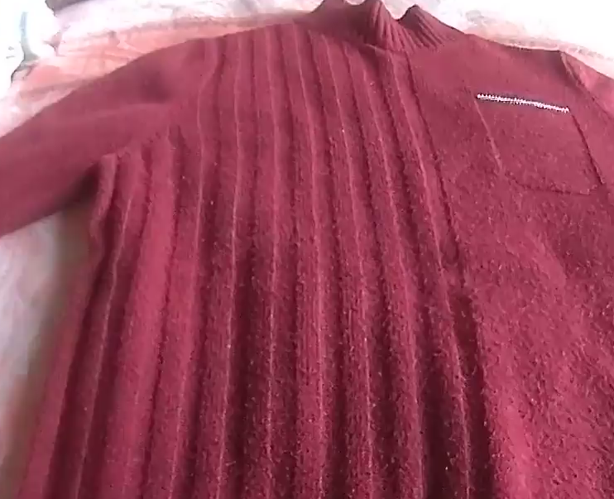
Question: If you measured straight from the spot at (x=400, y=400) to the spot at (x=151, y=358) with a ruler, what would you get? (Unit: cm) A rough figure will do.
Answer: 12 centimetres

Question: What distance separates the spot at (x=220, y=270) from the camera? (Unit: cm) A rough figure will do.
Answer: 27 centimetres

Question: i need the depth for the spot at (x=181, y=284)
(Unit: cm) A rough figure will do.
Answer: 27 centimetres

Question: Tell me the distance from the viewpoint to the spot at (x=400, y=400). (Unit: cm) A rough figure will do.
Answer: 23 centimetres

Question: Find the distance between the spot at (x=54, y=263) and the spot at (x=542, y=459). (Unit: cm) A rough figure will do.
Answer: 30 centimetres

Question: closest to cam between the spot at (x=54, y=263) and the spot at (x=151, y=358)?
Answer: the spot at (x=151, y=358)

